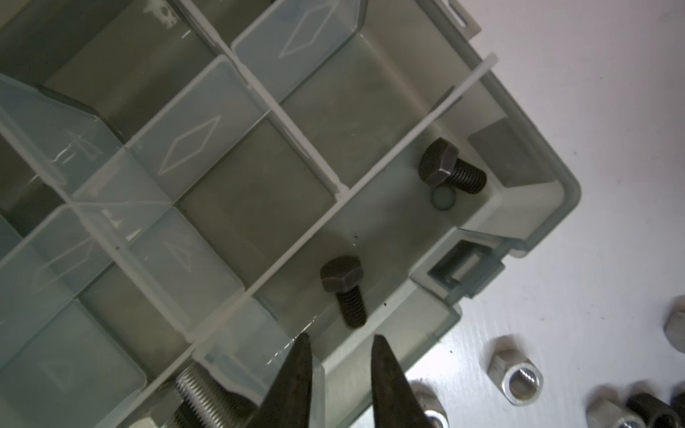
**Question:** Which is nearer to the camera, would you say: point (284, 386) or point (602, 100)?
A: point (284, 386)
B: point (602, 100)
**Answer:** A

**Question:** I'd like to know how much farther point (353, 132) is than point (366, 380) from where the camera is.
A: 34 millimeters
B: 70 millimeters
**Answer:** A

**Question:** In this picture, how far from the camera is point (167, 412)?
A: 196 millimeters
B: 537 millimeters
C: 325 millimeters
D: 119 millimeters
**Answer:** D

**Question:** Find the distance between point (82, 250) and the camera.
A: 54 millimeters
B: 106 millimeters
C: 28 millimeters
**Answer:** B

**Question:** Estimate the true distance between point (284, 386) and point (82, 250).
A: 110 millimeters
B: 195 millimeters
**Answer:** A

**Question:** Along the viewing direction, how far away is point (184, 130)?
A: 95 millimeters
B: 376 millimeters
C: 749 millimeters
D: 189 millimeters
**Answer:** A

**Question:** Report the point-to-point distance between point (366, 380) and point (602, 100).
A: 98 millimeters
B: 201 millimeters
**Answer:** B

